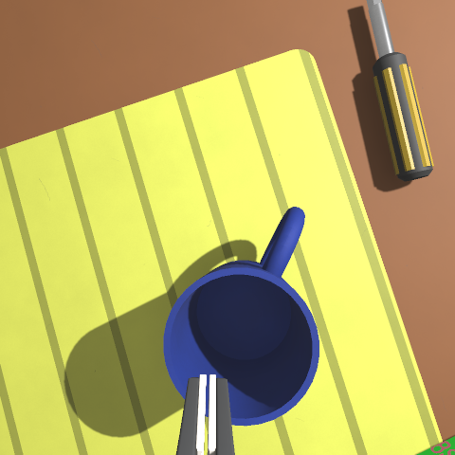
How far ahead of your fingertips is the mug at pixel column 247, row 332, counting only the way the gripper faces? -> 0.122 m
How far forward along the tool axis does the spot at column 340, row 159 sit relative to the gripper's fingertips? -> 0.179 m
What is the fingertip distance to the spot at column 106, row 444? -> 0.205 m
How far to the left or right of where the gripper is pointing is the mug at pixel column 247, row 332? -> right: 0.022 m
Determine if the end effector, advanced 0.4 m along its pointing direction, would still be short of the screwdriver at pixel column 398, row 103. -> no
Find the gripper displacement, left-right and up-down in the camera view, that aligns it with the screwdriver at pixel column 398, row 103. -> right: 0.112 m / up: 0.039 m
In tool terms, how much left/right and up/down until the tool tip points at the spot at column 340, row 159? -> right: 0.084 m / up: 0.003 m
